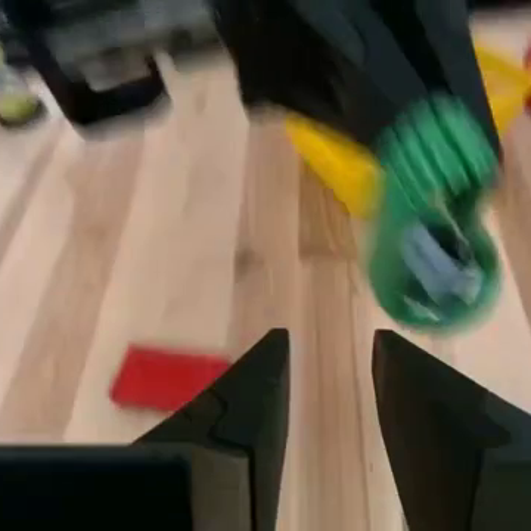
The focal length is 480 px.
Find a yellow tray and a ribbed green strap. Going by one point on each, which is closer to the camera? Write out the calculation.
Yellow tray: at (339, 161), depth ≈ 29.4 cm
Ribbed green strap: at (438, 161), depth ≈ 9.8 cm
Comparison: 9.8 < 29.4
Answer: ribbed green strap
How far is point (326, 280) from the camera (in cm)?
30.6
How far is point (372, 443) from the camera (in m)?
0.24
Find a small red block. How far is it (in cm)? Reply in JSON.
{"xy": [162, 376], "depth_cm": 26.4}
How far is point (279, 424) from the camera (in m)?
0.08
